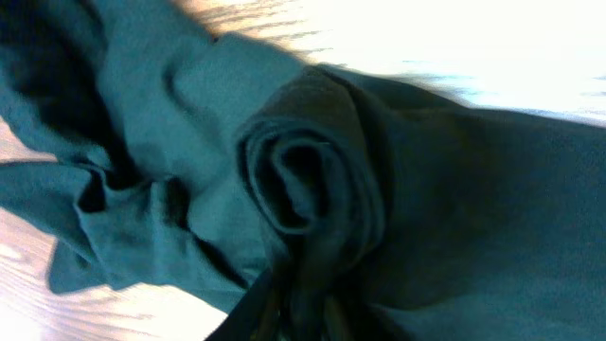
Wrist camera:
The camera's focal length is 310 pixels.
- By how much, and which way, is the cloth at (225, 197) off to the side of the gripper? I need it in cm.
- 4.2cm left to line up with the cloth.
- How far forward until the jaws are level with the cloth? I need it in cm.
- About 7.9cm, forward only.
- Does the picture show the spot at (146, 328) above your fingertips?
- No.
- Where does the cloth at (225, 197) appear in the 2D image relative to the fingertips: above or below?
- In the 2D image, the cloth at (225, 197) is above the fingertips.
